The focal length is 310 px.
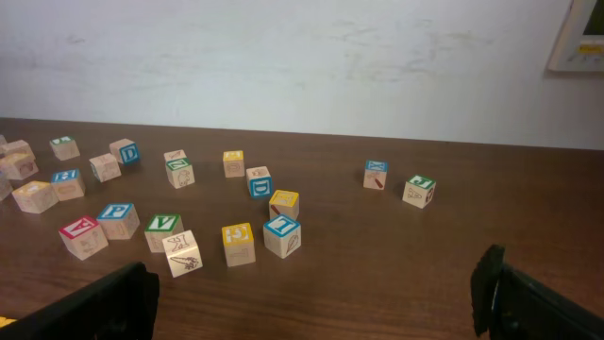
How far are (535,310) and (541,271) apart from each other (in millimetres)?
330

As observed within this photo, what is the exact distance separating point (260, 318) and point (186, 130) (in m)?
0.482

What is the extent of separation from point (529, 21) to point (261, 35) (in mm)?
452

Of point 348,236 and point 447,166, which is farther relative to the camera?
point 447,166

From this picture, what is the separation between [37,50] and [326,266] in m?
0.733

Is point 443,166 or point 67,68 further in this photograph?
point 67,68

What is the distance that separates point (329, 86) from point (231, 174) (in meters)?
0.260

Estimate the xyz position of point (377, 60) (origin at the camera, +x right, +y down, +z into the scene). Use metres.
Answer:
(0.142, -0.198, 0.559)

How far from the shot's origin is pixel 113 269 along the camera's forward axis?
32.0 centimetres

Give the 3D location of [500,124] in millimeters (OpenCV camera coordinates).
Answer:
(389, -87, 587)

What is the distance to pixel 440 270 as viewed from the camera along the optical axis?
319 mm

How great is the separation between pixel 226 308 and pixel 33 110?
0.738 metres

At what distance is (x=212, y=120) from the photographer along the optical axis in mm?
657

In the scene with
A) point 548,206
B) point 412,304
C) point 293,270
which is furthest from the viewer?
point 548,206

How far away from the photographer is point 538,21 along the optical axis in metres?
0.497

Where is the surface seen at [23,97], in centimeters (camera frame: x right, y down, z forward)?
(-62.6, -16.2, 68.7)

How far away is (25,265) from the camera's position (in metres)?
0.324

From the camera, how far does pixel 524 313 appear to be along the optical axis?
2.82 inches

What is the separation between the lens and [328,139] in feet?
2.026

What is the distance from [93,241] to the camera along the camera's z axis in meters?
0.336

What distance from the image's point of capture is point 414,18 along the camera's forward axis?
51.8 centimetres

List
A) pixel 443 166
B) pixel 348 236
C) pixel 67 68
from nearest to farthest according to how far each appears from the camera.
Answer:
pixel 348 236, pixel 443 166, pixel 67 68

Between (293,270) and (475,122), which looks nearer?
(293,270)
